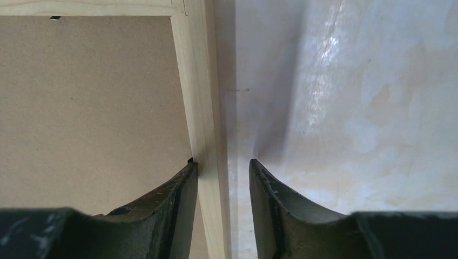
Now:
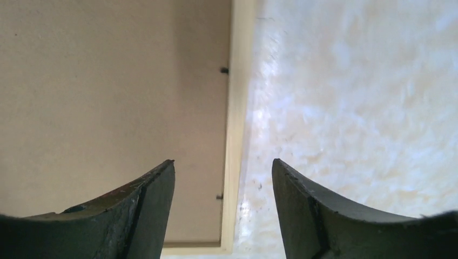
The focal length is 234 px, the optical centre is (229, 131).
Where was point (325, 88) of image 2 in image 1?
[338, 173]
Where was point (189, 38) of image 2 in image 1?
[141, 111]
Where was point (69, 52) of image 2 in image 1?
[23, 123]
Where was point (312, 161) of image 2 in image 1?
hidden
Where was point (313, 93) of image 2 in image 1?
[319, 177]
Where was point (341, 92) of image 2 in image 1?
[363, 179]
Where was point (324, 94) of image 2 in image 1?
[337, 179]
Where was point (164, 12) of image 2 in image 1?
[106, 84]
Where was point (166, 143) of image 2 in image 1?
hidden
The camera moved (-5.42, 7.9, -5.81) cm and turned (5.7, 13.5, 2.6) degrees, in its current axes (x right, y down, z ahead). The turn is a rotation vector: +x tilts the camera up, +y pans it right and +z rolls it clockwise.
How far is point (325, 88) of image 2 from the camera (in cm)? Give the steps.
Same point in image 1: (338, 173)
Lens distortion: small
With the camera's turn undone = (338, 173) rotated by (-5.7, -13.5, -2.6) degrees = (280, 190)
Parallax in y = 190 − 88 = 102 px
Pixels from centre = 190 − 131 = 59 px
Depth = (focal length × move down − pixels from centre × move ahead) / parallax = (234 × 7.9 − 59 × (-5.81)) / 102 = (1848.6 − (-342.79)) / 102 = 2191.39 / 102 = 21.5 cm
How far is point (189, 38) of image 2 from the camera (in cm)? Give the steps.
Same point in image 1: (141, 111)
Lens distortion: small
With the camera's turn undone = (141, 111) rotated by (-5.7, -13.5, -2.6) degrees = (70, 139)
Parallax in x = 70 − 189 = -119 px
Pixels from centre = 70 − 229 = -159 px
Depth = (focal length × move right − pixels from centre × move ahead) / parallax = (234 × (-5.42) − (-159) × (-5.81)) / (-119) = (-1268.28 − 923.79) / (-119) = -2192.07 / (-119) = 18.4 cm
